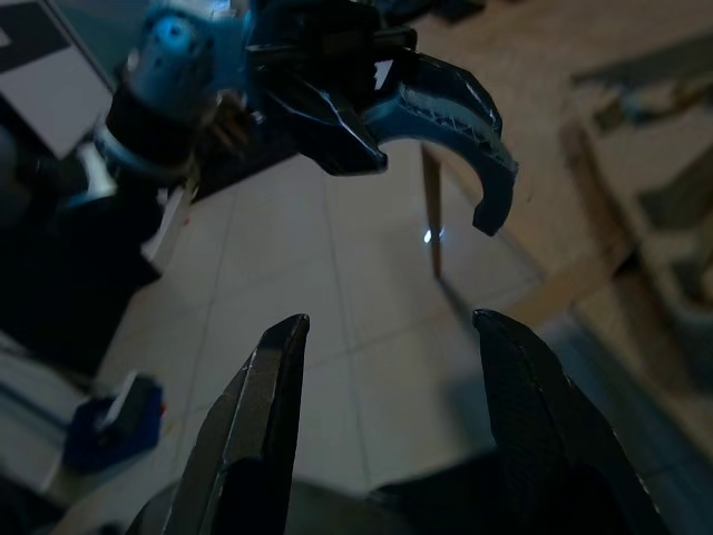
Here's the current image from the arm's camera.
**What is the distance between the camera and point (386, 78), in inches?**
From where the picture was taken, point (386, 78) is about 7.5 in away.

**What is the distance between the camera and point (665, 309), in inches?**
From where the picture was taken, point (665, 309) is about 8.7 in away.

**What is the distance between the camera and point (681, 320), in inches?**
From where the picture was taken, point (681, 320) is about 8.3 in away.

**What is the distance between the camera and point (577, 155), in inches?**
From where the picture was taken, point (577, 155) is about 14.6 in away.

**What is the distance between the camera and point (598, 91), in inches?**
From where the picture was taken, point (598, 91) is about 14.6 in away.

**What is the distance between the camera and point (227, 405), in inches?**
From where the picture was taken, point (227, 405) is about 3.1 in away.

